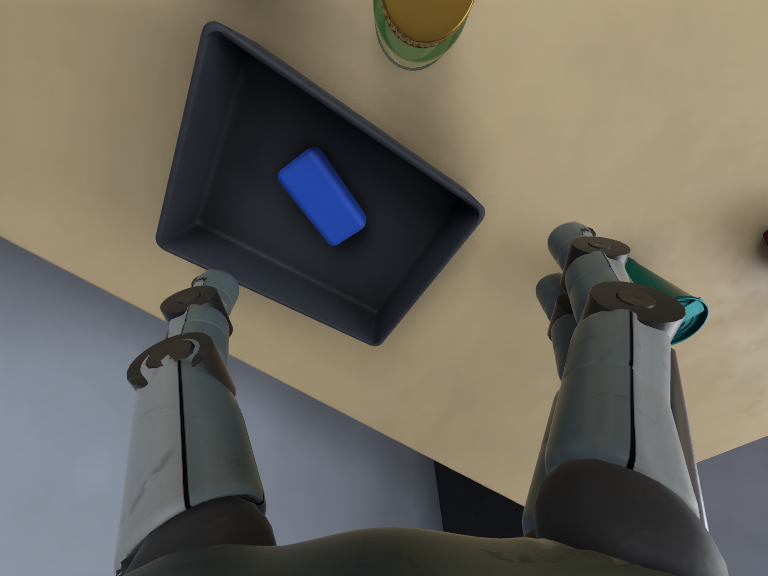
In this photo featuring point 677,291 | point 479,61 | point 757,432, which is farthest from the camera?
point 757,432

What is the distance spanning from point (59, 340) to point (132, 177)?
1.780ft

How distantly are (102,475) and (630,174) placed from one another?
77.7 centimetres

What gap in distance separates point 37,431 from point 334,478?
0.55 metres

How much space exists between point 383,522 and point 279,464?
1.011ft

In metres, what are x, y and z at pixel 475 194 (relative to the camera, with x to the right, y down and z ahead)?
(0.072, -0.074, 0.230)

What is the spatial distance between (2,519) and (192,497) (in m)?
0.63

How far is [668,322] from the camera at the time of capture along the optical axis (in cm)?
6.0

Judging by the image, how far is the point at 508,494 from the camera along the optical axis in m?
0.48

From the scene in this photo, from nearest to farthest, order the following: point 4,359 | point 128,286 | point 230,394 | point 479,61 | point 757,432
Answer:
point 230,394 → point 479,61 → point 128,286 → point 757,432 → point 4,359

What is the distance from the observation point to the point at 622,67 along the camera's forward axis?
18.8 cm

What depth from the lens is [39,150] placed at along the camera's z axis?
214 millimetres

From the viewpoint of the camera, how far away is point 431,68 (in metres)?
0.19

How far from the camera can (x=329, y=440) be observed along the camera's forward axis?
0.78 metres

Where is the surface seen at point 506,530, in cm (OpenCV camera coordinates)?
(25.1, 49.6, 59.8)

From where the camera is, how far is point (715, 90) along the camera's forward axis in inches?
7.66

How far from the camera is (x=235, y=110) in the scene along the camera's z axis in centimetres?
19.7

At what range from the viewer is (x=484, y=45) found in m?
0.18

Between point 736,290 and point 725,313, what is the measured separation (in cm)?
2.7

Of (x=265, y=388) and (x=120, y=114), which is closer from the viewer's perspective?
(x=120, y=114)

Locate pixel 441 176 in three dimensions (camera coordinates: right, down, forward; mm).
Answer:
(35, -68, 178)

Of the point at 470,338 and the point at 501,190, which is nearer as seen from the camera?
the point at 501,190

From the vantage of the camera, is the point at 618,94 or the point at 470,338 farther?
the point at 470,338
